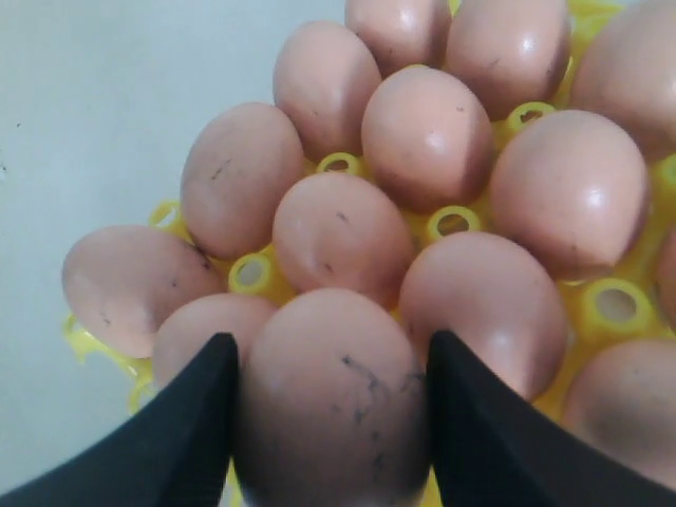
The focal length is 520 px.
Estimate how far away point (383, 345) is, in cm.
9.8
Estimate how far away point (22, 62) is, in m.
0.384
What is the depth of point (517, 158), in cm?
14.2
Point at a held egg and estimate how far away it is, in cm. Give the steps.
Pixel: (333, 413)
Opposite edges: (239, 397), (425, 397)
Span in pixels = 425 − 239 = 186 px
Real span ≈ 3.5 cm
Depth = focal length × real span ÷ span in pixels = 520 × 3.5 ÷ 186 = 9.8 cm
